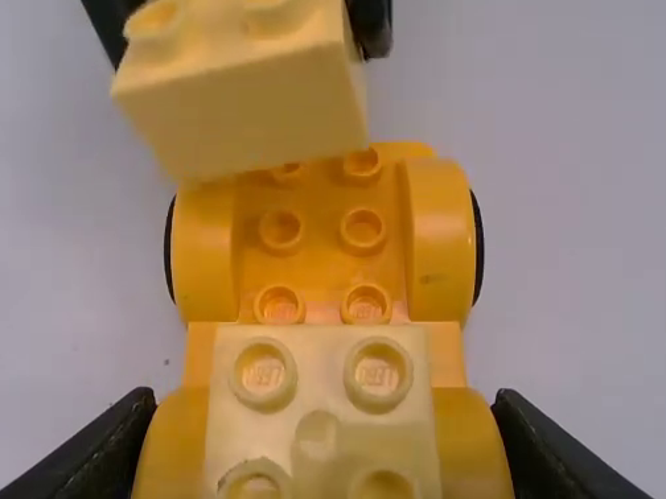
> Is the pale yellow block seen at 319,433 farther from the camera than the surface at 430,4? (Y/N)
N
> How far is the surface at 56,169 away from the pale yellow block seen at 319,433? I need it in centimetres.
~11.8 centimetres
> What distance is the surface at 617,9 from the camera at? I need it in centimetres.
Roughly 15.4 centimetres from the viewpoint.
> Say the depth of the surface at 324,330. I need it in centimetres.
About 7.7 centimetres from the camera.
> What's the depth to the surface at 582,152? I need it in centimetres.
Approximately 13.4 centimetres.
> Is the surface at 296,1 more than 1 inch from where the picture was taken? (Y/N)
Y
